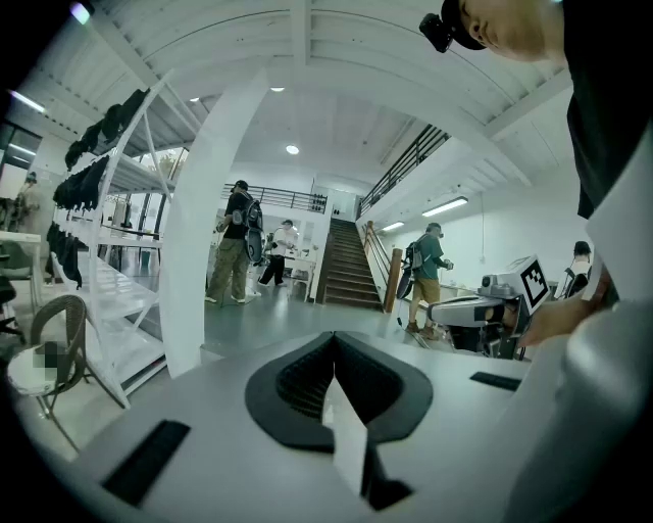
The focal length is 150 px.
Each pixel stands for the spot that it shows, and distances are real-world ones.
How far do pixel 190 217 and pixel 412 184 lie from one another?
10.634 ft

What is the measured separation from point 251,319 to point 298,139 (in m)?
6.104

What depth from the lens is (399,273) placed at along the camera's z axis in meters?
2.850

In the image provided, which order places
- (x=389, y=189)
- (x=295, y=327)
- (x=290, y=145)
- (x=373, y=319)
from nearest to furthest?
(x=295, y=327) < (x=373, y=319) < (x=389, y=189) < (x=290, y=145)

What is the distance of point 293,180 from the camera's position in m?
5.942

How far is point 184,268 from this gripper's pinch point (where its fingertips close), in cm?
110.7

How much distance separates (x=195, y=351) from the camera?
0.833 meters

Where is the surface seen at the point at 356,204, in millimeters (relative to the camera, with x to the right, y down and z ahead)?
(1215, -2342, 6217)

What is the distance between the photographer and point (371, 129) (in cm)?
412.8

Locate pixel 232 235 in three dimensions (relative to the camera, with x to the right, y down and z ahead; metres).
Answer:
(-1.252, -0.329, 1.827)

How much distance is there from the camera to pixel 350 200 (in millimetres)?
6303

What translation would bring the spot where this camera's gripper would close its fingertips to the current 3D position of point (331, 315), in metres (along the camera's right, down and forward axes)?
(0.044, 0.770, 2.142)

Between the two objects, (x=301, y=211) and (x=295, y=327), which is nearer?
(x=295, y=327)

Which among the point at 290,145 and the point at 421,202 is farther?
the point at 290,145

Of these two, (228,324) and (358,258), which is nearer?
(228,324)

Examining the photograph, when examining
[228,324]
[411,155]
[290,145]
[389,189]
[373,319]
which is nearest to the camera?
[228,324]

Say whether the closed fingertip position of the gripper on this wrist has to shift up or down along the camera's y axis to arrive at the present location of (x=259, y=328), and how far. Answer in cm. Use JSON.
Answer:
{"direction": "down", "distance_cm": 65.3}

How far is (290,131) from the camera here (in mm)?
4415

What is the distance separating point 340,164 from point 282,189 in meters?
2.624

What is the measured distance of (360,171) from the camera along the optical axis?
5.948 meters

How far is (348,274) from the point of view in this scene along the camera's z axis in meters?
3.478

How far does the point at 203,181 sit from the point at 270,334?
1404 millimetres

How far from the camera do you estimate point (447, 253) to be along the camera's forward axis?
286.4cm

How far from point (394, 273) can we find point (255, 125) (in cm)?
623.7

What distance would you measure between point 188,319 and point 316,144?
6.498 metres

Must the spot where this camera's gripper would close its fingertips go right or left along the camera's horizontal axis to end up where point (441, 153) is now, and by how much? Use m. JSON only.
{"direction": "right", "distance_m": 1.664}

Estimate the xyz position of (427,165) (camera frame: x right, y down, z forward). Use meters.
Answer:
(1.634, -1.557, 2.052)
